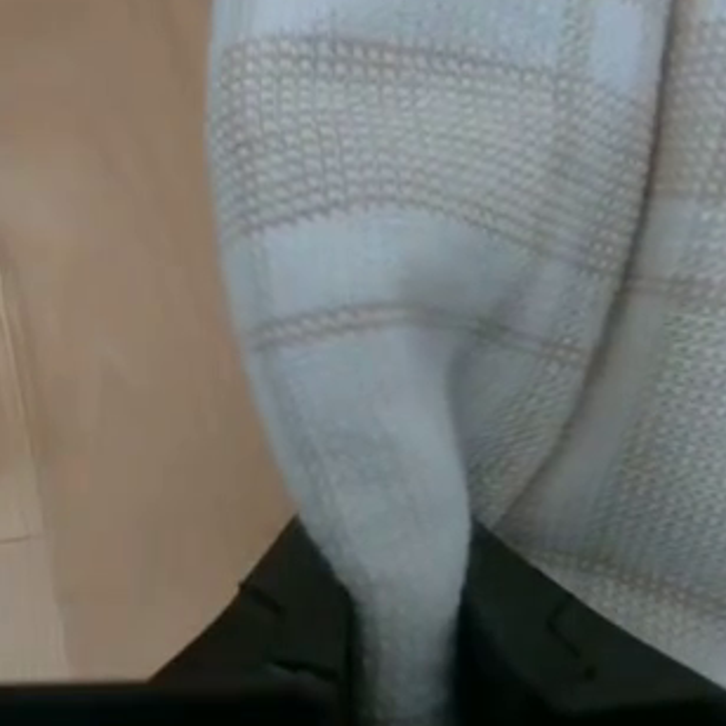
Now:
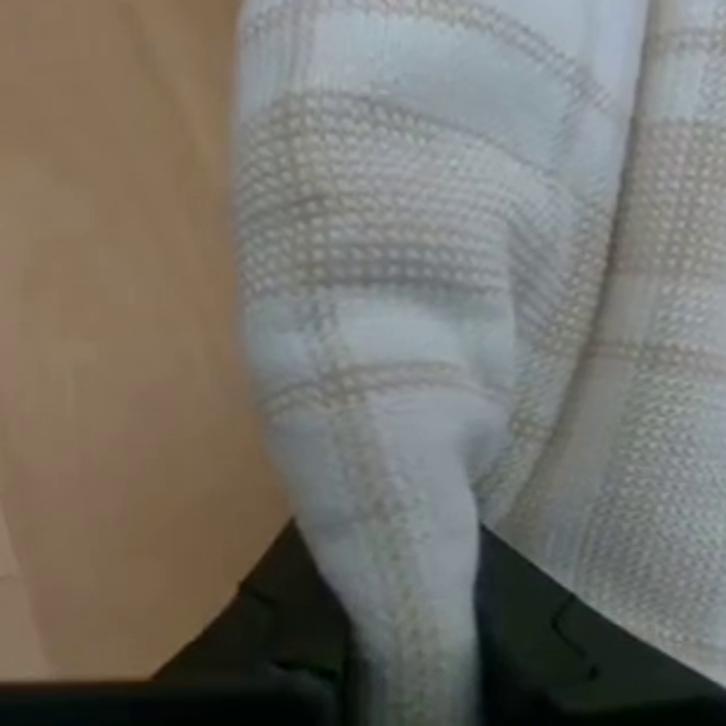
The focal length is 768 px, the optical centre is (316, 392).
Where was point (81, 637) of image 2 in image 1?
[88, 602]
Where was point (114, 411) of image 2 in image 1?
[130, 411]
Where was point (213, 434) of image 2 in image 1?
[209, 448]
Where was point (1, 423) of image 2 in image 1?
[42, 404]
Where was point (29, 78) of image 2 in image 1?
[88, 87]
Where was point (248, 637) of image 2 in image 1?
on the gripper
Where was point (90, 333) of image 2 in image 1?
[118, 336]
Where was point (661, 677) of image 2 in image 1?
on the gripper
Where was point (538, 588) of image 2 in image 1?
on the gripper
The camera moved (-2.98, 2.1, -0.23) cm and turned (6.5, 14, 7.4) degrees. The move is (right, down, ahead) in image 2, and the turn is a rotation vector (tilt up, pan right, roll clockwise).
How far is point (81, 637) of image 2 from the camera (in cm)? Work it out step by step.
In image 1: (88, 602)
Lens distortion: small
Without the rotation = (88, 602) rotated by (-6.5, -14, -7.4) degrees = (-111, 775)
Parallax in x = -111 − 81 = -192 px
Pixels from centre = -111 − 316 = -427 px
Depth = (focal length × move right − pixels from centre × move ahead) / parallax = (768 × (-2.98) − (-427) × (-0.23)) / (-192) = (-2288.64 − 98.21) / (-192) = -2386.85 / (-192) = 12.4 cm
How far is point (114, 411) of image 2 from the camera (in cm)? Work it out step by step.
In image 1: (130, 411)
Lens distortion: small
Without the rotation = (130, 411) rotated by (-6.5, -14, -7.4) degrees = (-78, 545)
Parallax in x = -78 − 114 = -192 px
Pixels from centre = -78 − 316 = -394 px
Depth = (focal length × move right − pixels from centre × move ahead) / parallax = (768 × (-2.98) − (-394) × (-0.23)) / (-192) = (-2288.64 − 90.62) / (-192) = -2379.26 / (-192) = 12.4 cm
